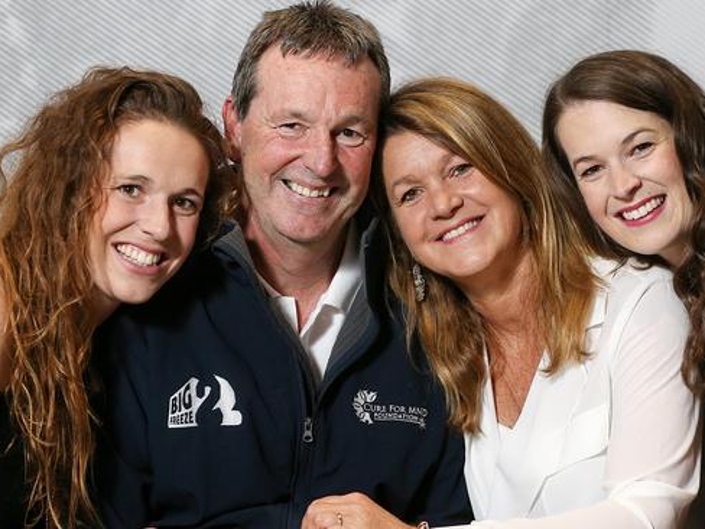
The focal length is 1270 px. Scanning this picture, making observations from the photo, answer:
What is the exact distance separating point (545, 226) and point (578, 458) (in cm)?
48

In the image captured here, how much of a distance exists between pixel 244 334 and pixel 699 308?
873 mm

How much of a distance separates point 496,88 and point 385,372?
1206mm

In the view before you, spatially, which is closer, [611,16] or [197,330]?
[197,330]

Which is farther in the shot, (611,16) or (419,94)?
(611,16)

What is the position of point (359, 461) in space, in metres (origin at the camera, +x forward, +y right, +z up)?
(2.48, 0.01, -0.39)

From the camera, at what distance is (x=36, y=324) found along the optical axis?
2.19m

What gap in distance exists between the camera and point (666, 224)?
7.41 ft

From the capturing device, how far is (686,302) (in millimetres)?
2272

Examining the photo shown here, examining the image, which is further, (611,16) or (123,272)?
(611,16)

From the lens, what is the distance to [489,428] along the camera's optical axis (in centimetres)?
251

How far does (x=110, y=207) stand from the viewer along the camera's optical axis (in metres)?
2.29

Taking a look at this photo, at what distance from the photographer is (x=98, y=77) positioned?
2.41m

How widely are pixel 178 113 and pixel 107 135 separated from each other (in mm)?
143

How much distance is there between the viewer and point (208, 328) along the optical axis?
249cm

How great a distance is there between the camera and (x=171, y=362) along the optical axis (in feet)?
8.04

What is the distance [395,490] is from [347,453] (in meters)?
0.13

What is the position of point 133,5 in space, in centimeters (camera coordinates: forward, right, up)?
(346, -59, 70)

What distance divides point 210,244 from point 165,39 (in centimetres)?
111

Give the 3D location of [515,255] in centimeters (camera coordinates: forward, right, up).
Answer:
(255, 33, 2)

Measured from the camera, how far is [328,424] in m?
2.48
